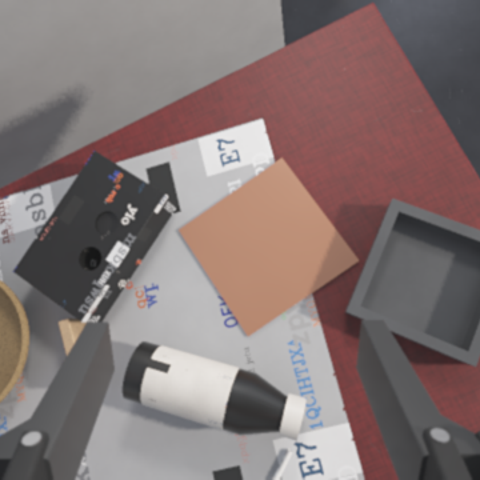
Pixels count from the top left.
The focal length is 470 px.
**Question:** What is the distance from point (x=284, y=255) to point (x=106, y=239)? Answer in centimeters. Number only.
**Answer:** 14.4

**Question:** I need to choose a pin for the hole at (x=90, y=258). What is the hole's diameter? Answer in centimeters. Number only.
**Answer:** 1.9

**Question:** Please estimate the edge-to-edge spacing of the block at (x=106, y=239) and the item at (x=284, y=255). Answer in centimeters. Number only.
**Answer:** 1.3

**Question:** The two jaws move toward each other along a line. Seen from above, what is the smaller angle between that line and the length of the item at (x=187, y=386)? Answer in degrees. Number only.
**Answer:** 15

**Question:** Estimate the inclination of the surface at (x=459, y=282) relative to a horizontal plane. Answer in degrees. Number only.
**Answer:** 0

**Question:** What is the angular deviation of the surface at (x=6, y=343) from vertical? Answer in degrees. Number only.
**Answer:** 90

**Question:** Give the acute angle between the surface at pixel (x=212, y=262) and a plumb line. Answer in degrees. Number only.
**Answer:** 90

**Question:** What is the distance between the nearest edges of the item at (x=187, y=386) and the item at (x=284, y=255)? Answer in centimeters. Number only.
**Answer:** 2.8

